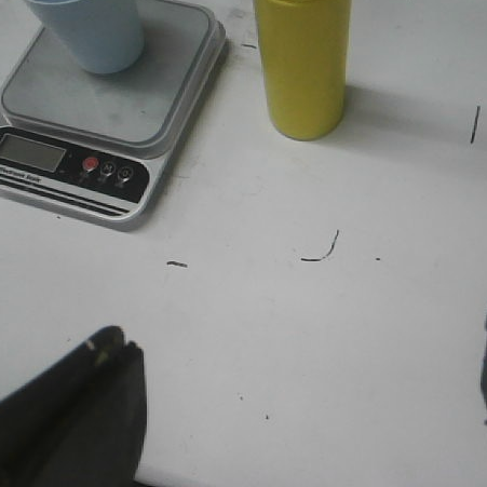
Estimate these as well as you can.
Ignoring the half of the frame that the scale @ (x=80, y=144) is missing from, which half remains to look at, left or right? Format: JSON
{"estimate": "left"}
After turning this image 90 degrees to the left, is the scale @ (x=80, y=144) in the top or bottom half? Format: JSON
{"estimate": "bottom"}
